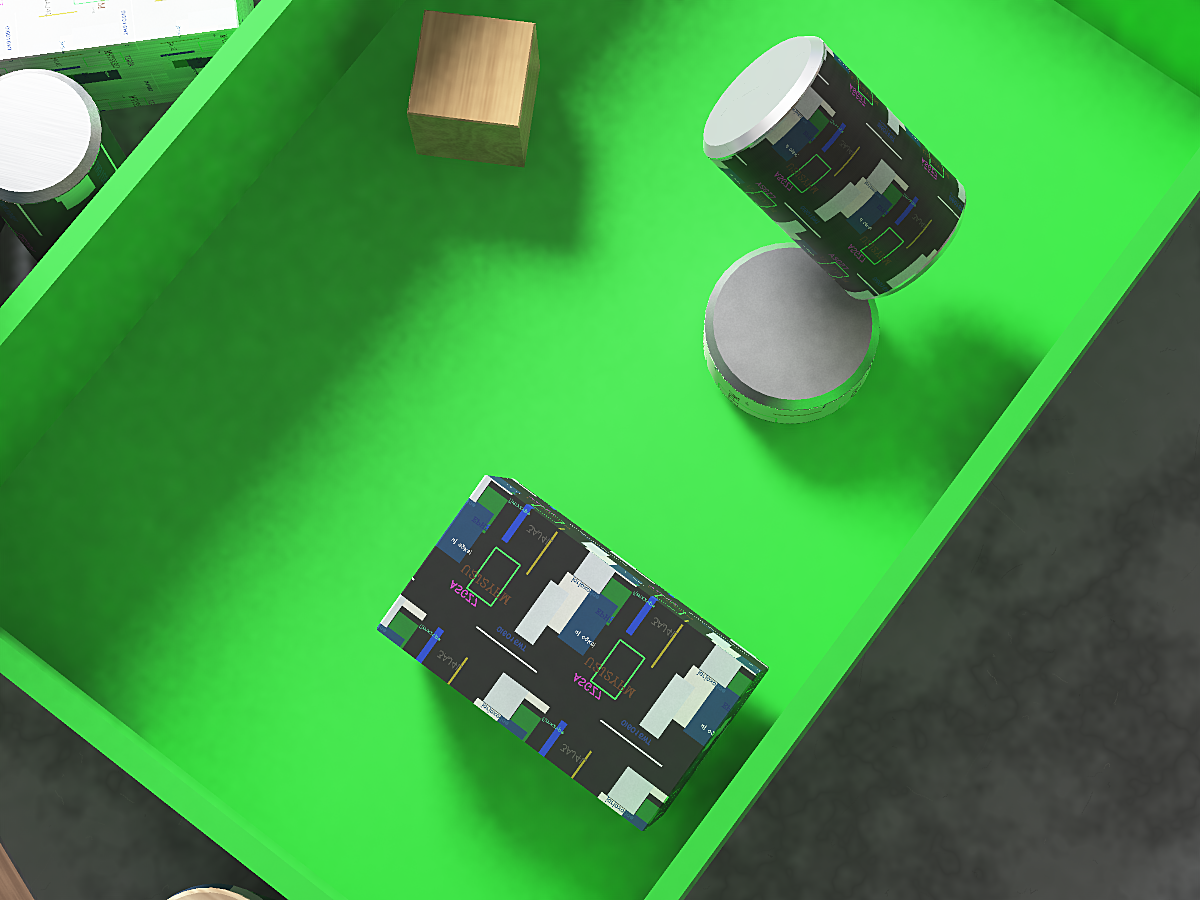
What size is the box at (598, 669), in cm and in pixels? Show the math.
True size ≈ 15.5 cm
Edges: (433, 548), (708, 751)
Size in pixels = sqrt((708 - 433)^2 + (751 - 548)^2) = 342 px
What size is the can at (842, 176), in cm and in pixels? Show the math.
True size ≈ 12.6 cm
Edges: (740, 74), (931, 265)
Size in pixels = sqrt((931 - 740)^2 + (265 - 74)^2) = 270 px
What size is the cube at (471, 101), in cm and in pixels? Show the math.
True size ≈ 7.3 cm
Edges: (464, 159), (482, 17)
Size in pixels = sqrt((482 - 464)^2 + (159 - 17)^2) = 143 px
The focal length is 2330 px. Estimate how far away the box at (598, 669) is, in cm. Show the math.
Depth = focal length * true size / size in pixels = 2330 * 15.5 / 342 = 105.6 cm
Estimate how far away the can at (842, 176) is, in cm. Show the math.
Depth = focal length * true size / size in pixels = 2330 * 12.6 / 270 = 108.7 cm
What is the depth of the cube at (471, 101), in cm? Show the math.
Depth = focal length * true size / size in pixels = 2330 * 7.3 / 143 = 118.9 cm
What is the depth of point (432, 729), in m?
1.119
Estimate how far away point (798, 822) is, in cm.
110.9
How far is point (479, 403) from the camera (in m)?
1.157
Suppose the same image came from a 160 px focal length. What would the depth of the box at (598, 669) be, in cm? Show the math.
Depth = focal length * true size / size in pixels = 160 * 15.5 / 342 = 7.3 cm
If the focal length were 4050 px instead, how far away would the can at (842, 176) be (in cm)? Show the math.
Depth = focal length * true size / size in pixels = 4050 * 12.6 / 270 = 189.0 cm
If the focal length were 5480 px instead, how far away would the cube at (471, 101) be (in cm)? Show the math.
Depth = focal length * true size / size in pixels = 5480 * 7.3 / 143 = 279.7 cm
